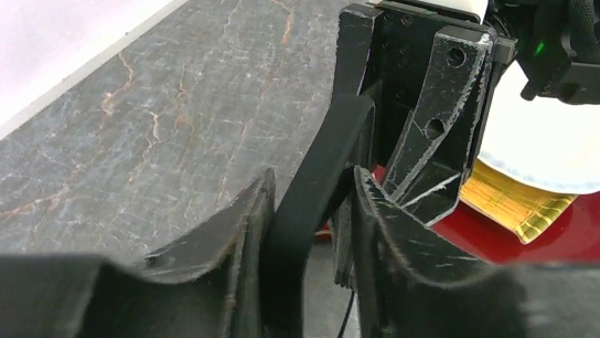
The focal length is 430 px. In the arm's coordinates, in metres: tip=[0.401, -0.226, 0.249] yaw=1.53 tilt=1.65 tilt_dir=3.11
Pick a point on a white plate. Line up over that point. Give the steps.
White plate: at (556, 146)
Where the gripper would land: (313, 179)
Error right in the image ≈ 0.261 m
Error up in the image ≈ 0.206 m
Image right, in the arm's axes = (cos(yaw), sin(yaw)) = (cos(1.53), sin(1.53)) = (0.041, 0.999)
Image up, in the arm's axes = (-sin(yaw), cos(yaw)) = (-0.999, 0.041)
Move = error right × image right + error up × image up = 0.261 × (0.041, 0.999) + 0.206 × (-0.999, 0.041) = (-0.195, 0.269) m
New position = tip + move = (0.401, -0.226) + (-0.195, 0.269) = (0.206, 0.043) m
Length of the move = √((-0.195)² + 0.269²) = 0.332 m
Lined up before moving (within 0.02 m)? 0.332 ≥ 0.02, so no
